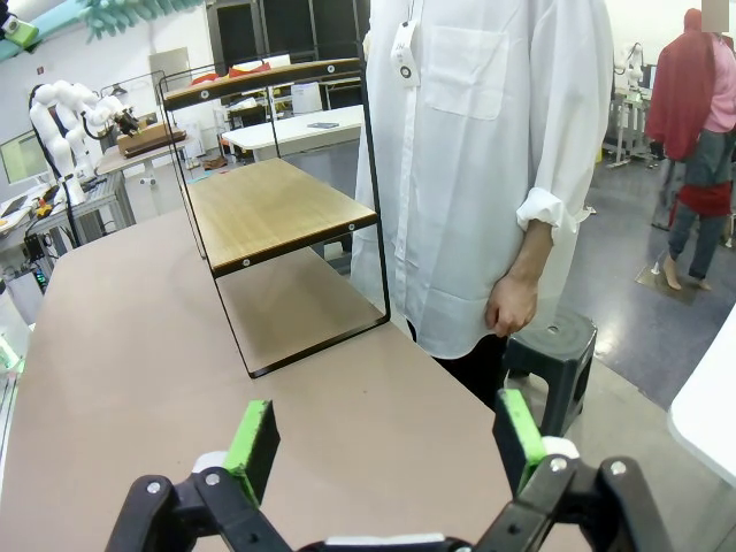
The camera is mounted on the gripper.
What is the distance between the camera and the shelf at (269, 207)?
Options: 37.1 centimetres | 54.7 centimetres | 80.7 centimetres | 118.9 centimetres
54.7 centimetres
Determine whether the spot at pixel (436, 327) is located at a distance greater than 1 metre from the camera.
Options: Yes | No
No
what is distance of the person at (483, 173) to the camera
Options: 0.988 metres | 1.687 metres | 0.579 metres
0.579 metres
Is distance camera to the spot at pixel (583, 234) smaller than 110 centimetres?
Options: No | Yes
No
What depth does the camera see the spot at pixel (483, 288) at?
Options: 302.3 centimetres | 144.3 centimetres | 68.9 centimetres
68.9 centimetres
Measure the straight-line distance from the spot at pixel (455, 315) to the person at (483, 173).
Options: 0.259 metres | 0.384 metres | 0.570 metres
0.259 metres
